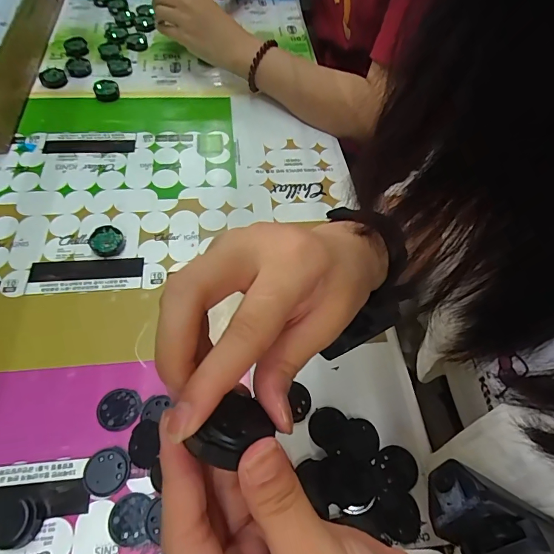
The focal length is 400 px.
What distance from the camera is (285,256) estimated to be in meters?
0.147

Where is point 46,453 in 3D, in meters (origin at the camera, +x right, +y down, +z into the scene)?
(-0.160, 0.122, 0.276)

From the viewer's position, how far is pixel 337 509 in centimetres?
26.5

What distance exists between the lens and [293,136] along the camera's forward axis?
47.2 centimetres

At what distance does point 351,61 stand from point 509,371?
0.489 metres

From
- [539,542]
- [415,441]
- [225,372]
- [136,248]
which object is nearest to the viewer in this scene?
[225,372]

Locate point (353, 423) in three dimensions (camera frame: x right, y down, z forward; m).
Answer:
(0.056, 0.107, 0.291)

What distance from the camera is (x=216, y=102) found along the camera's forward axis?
50.3 centimetres

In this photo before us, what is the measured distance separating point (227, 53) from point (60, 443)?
1.656 ft

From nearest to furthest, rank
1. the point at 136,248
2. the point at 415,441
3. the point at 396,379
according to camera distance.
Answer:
1. the point at 415,441
2. the point at 396,379
3. the point at 136,248

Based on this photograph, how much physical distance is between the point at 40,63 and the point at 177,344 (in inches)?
22.08

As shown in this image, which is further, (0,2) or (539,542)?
(0,2)

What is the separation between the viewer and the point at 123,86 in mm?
501

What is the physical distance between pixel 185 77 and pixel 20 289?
344 mm

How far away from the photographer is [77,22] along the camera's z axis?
589 mm

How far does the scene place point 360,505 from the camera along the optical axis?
10.49 inches

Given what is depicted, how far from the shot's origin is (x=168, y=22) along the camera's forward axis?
1.611ft

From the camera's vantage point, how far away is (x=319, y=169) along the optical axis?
0.448m

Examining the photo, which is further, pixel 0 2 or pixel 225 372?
pixel 0 2

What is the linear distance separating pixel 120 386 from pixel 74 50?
1.583 ft

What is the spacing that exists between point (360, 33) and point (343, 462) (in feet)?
1.719

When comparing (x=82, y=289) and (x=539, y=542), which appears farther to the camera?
(x=82, y=289)

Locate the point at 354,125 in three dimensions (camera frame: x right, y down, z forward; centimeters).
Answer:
(9.5, -18.5, 48.7)
